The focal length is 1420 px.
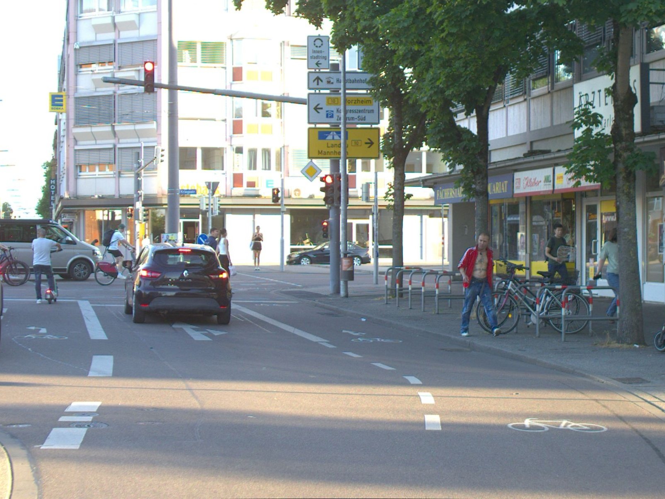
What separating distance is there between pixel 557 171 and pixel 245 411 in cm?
2003

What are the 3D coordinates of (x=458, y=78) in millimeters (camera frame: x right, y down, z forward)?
(1944, -2630, 22043)

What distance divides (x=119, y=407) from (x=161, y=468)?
320cm

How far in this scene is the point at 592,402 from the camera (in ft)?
43.2

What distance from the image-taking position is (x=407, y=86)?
3296 cm

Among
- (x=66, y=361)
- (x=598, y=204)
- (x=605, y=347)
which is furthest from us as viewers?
(x=598, y=204)

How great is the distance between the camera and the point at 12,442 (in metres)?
9.98

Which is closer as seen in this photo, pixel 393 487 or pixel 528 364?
pixel 393 487

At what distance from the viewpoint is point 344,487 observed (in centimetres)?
832

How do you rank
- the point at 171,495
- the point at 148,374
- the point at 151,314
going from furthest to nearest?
the point at 151,314 → the point at 148,374 → the point at 171,495

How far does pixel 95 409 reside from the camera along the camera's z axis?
11.9 m

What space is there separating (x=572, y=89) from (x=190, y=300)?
13621 mm

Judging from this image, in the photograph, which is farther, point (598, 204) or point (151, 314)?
point (598, 204)

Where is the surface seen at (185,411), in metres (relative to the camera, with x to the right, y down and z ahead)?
(-1.20, 1.33, 11.73)

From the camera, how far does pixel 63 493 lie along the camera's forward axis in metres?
7.96

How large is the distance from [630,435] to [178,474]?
12.4ft

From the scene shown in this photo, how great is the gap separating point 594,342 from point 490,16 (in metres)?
5.52

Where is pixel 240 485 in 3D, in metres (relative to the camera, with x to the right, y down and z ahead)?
(-0.55, 1.38, 8.40)

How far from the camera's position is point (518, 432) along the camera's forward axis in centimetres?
1097

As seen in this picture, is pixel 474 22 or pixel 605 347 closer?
pixel 474 22

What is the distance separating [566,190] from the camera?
99.6ft

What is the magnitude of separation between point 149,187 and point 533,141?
42.4 meters

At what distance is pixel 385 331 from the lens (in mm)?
24273
